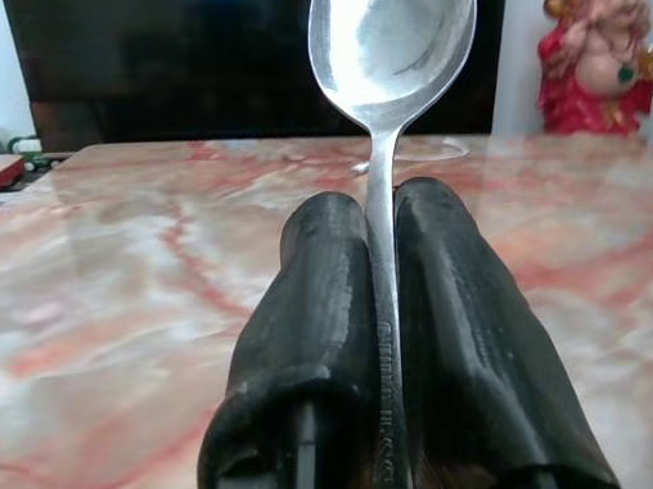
Operator: Looking at this photo, what's the depth of the spot at (593, 75)?
Robot: 125.6 centimeters
Operator: Need the closer of the spot at (494, 197) and the spot at (75, 437) to the camera.
Robot: The spot at (75, 437)
Operator: For the log: distance between the spot at (494, 197) and the spot at (314, 49)?
Robot: 49.3 centimeters
